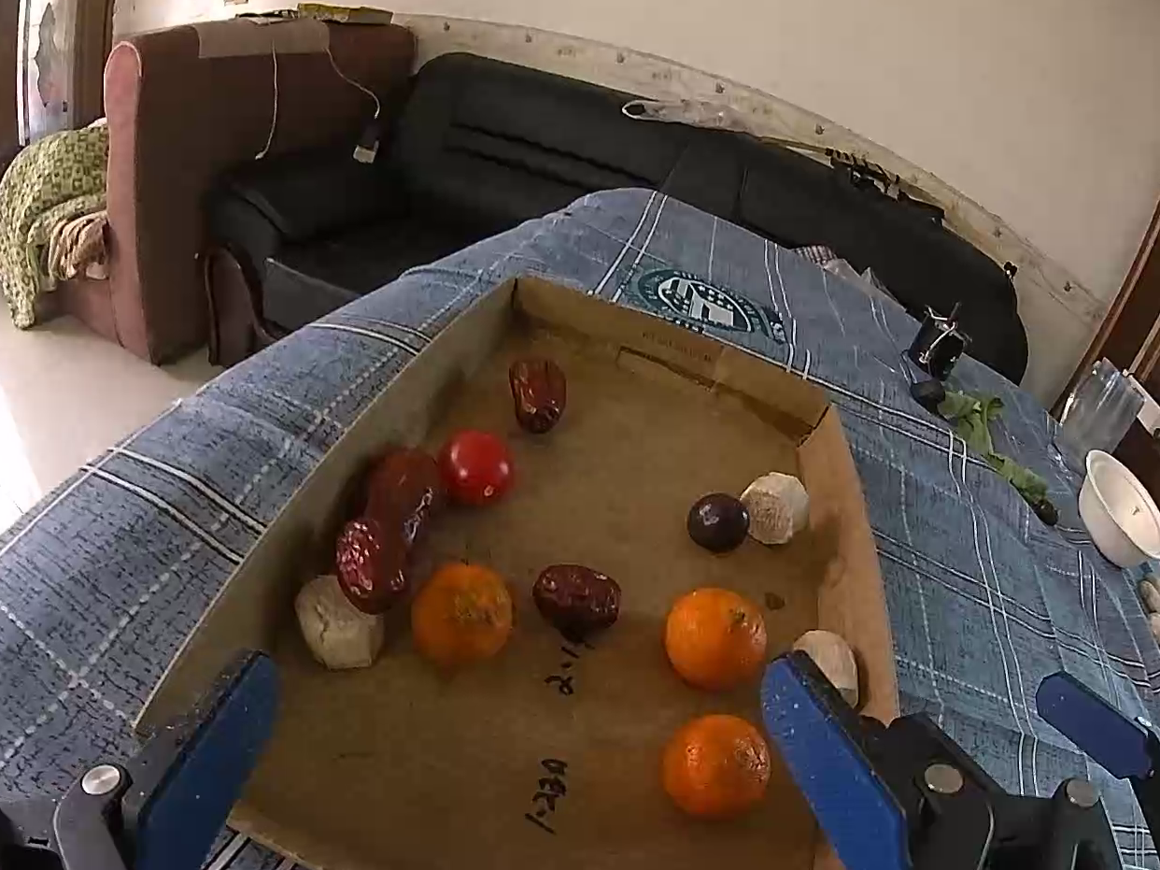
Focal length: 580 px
1. Would sliding the pale beige chunk rightward in the image start closing the horizontal gap to the lone date at 537,395?
[1] yes
[2] no
1
2. Which horizontal direction in the image must a gripper holding the pale beige chunk go to deliver it to the dark purple round fruit at 717,521, left or right?
[1] right
[2] left
1
3. Once the picture is given a quarter turn to the right, is the dark purple round fruit at 717,521 positioned lower or higher than the glossy red cherry tomato at 476,467?
[1] lower
[2] higher
1
4. Relative to the lone date at 537,395, does the pale beige chunk belong to the foreground or the background of the shot?
[1] the background
[2] the foreground
2
5. Which of the glossy red cherry tomato at 476,467 or the pale beige chunk would a wiper moving downward from the image's top border reach sooner?
[1] the glossy red cherry tomato
[2] the pale beige chunk
1
